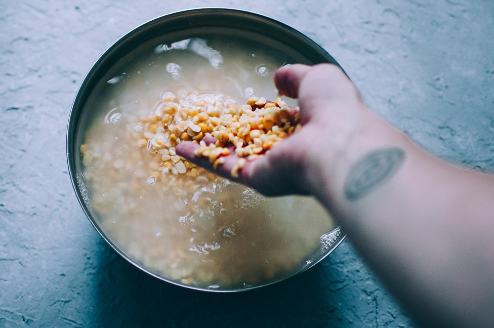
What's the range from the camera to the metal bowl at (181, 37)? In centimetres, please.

55.0 centimeters

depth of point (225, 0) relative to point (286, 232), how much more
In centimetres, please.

8.3 centimeters

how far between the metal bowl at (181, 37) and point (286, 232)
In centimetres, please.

21.4 centimeters

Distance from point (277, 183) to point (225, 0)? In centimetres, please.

26.2 centimeters

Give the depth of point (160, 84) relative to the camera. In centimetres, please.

54.4 centimeters

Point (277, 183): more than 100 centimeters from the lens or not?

No

